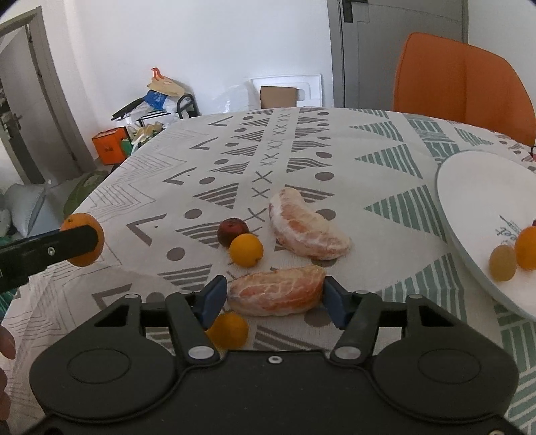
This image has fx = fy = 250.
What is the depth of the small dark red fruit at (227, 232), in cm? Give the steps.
True size: about 2.6 cm
Endpoints: (217, 240), (243, 221)
Apparent size = sqrt((243 - 217)^2 + (240 - 221)^2) = 32 px
Depth = focal length * true size / apparent size = 250 * 2.6 / 32 = 20.3 cm
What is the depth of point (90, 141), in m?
1.934
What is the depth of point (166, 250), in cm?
21.0
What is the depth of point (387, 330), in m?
0.126
